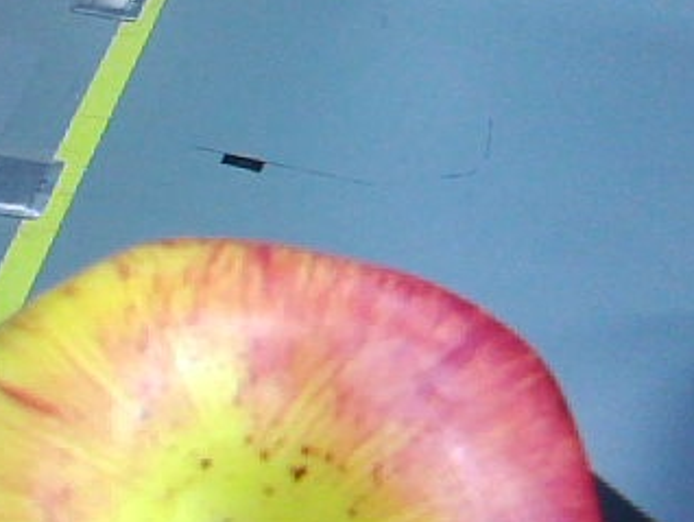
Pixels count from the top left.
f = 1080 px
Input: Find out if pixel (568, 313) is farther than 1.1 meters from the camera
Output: Yes.
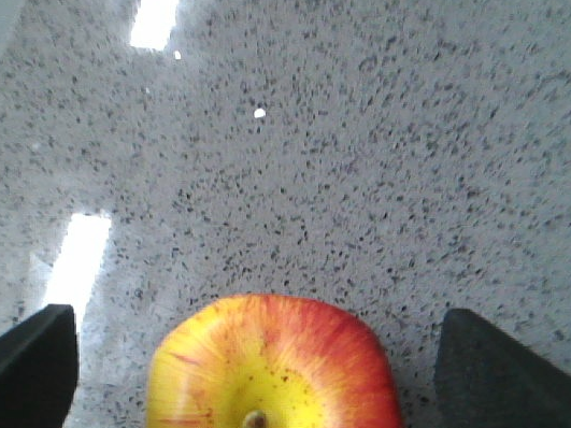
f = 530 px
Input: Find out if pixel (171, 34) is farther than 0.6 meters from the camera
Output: No.
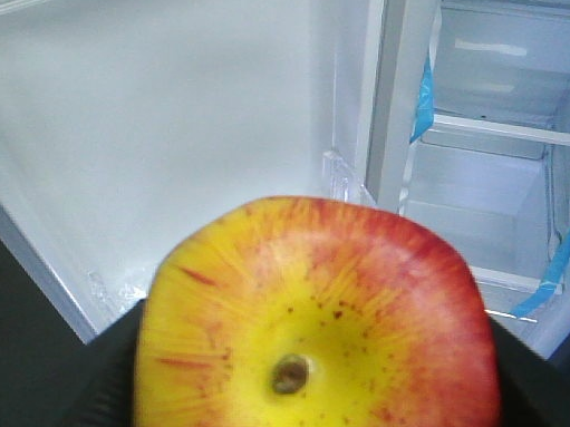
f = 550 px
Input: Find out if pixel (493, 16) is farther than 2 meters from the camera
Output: No.
